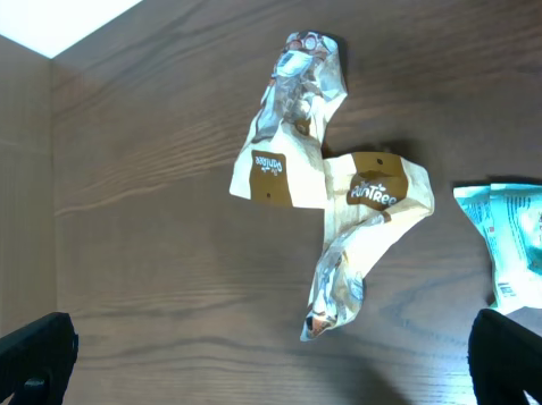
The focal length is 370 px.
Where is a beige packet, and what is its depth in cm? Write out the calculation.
Location: (277, 177)
Opposite edges: (275, 203), (310, 32)
Apparent size = sqrt((310 - 275)^2 + (203 - 32)^2) = 175 px
True size: about 21.9 cm
Depth = focal length * true size / apparent size = 370 * 21.9 / 175 = 46.3 cm
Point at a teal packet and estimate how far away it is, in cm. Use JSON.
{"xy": [502, 205], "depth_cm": 32.5}
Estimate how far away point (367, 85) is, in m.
0.437
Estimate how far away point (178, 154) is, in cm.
57.3
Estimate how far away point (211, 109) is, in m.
0.550
